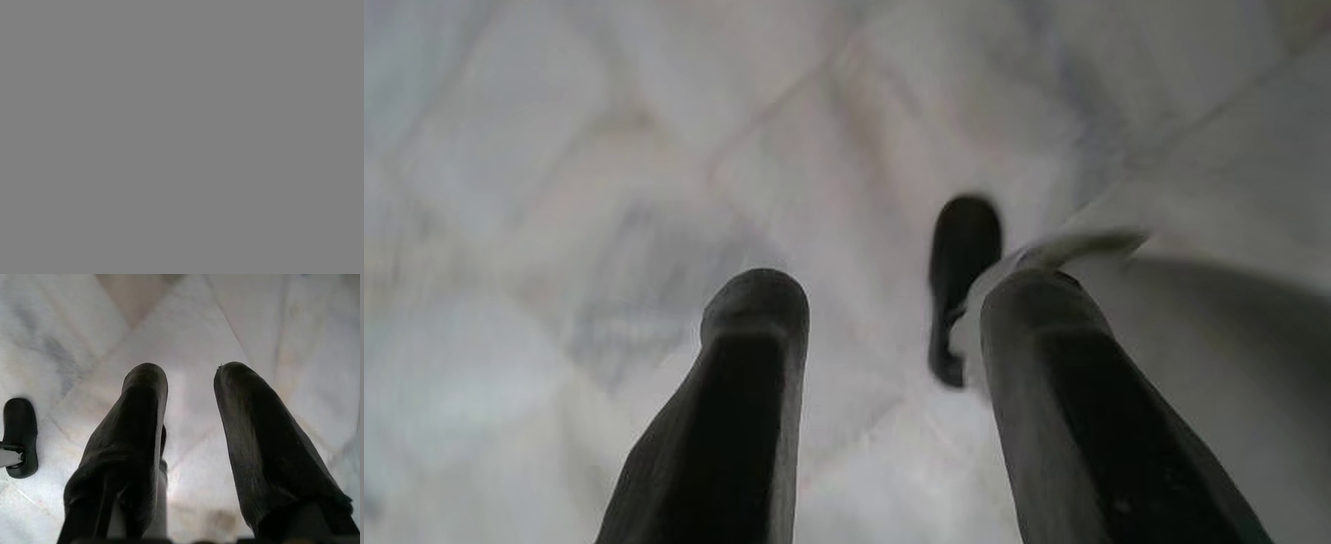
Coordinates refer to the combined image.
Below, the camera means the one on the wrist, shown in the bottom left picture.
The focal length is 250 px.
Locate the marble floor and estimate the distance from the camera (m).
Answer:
[190, 323], 0.635 m

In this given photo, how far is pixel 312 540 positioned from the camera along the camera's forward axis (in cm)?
7.1

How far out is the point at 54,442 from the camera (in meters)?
0.64

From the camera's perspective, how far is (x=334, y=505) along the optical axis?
0.08 meters

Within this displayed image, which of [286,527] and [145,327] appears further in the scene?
[145,327]

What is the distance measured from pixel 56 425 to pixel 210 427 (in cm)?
39.5

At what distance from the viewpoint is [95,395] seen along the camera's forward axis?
63.3 cm

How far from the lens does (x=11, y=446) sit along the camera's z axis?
0.57m

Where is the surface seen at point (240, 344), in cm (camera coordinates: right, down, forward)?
(16.0, -17.2, 64.7)

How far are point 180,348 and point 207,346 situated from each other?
0.07 metres

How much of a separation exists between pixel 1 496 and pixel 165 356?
0.55 m

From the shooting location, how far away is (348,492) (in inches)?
28.01

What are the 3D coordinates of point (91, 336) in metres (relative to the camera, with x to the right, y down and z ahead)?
(-0.223, -0.184, 0.620)

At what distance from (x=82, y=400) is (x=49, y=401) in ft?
0.27

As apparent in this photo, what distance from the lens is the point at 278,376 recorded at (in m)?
0.66

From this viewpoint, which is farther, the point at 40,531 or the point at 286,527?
the point at 40,531

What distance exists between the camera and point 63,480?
64.4 centimetres
